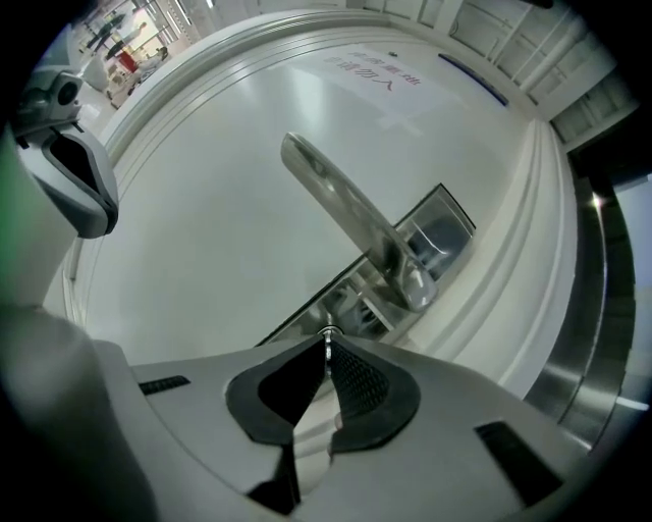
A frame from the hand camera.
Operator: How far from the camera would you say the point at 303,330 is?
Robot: approximately 133 millimeters
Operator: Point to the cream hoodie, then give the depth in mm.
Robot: not found
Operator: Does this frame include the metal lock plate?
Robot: yes
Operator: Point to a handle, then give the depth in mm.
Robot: 346,215, 81 millimeters
